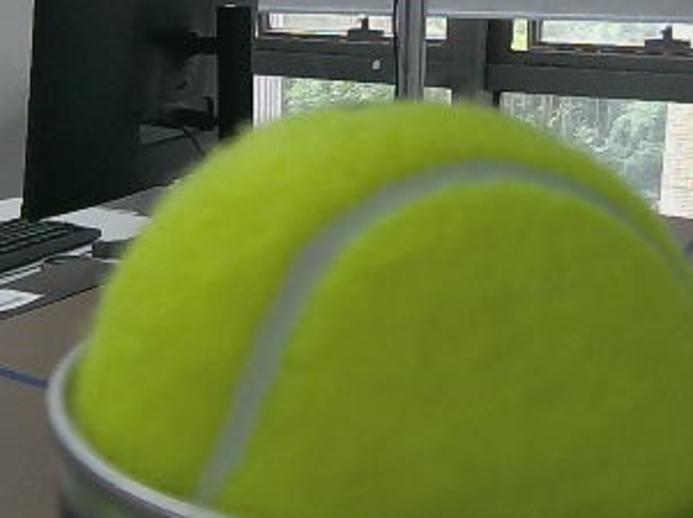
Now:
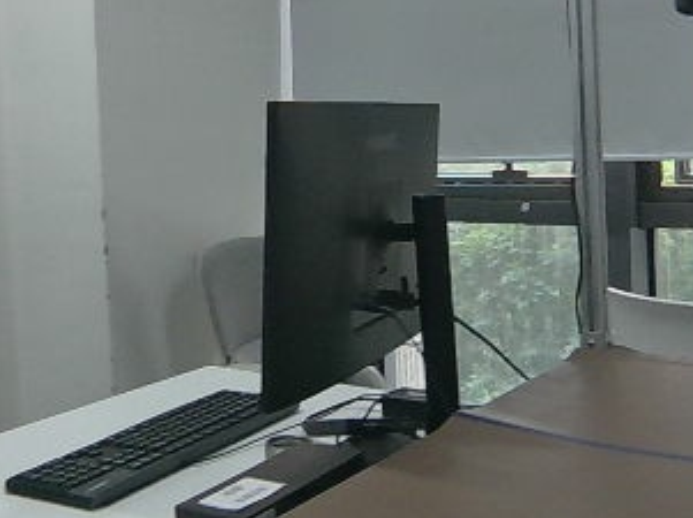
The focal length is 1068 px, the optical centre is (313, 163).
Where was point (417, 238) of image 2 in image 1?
[219, 51]
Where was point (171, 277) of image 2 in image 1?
out of view
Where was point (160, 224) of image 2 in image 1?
out of view
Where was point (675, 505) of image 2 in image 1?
hidden
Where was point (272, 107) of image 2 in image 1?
out of view
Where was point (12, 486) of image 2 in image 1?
out of view
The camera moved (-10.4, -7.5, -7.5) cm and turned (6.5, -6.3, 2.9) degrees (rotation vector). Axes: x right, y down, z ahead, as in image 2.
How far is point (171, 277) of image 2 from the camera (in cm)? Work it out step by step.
Match in image 1: out of view, so can't triangulate
Estimated depth ≈ 263.0 cm
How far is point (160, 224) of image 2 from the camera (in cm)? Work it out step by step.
Match in image 1: out of view, so can't triangulate
Estimated depth ≈ 259.1 cm
